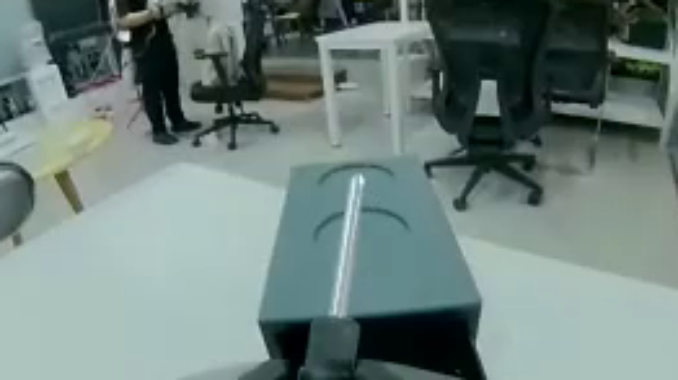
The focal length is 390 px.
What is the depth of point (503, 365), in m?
0.26
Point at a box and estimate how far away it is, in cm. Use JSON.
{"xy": [371, 270], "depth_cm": 28.1}
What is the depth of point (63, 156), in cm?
104.8
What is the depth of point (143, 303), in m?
0.37
